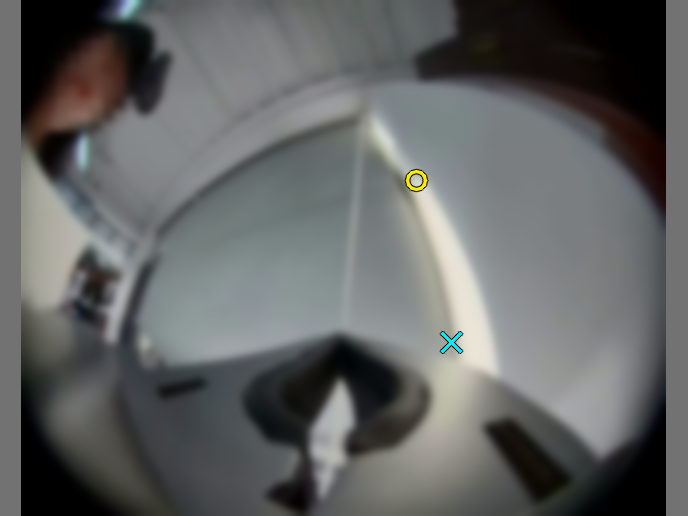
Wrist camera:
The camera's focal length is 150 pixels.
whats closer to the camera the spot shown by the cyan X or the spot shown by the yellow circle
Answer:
spot shown by the cyan X
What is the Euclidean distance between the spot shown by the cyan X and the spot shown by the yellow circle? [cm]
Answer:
32.3
